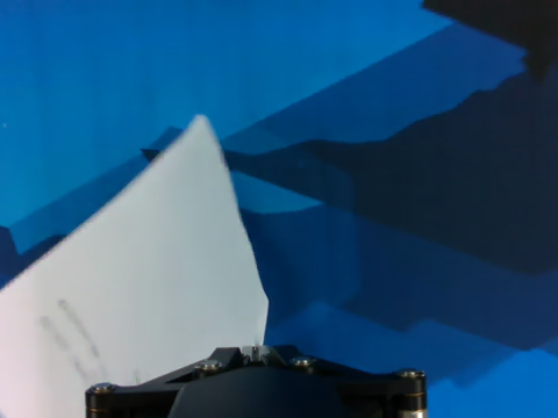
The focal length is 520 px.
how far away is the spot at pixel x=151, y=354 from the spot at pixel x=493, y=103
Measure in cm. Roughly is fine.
~35 cm

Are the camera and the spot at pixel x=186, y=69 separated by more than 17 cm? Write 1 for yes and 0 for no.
1

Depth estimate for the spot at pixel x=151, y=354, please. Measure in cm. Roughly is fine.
That's 43 cm.

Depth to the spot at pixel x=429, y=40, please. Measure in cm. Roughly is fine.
The camera is 44 cm from the spot at pixel x=429, y=40.

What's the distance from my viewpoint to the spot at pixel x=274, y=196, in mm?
It's 441 mm away.

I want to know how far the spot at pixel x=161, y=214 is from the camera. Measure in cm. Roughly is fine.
Around 42 cm.

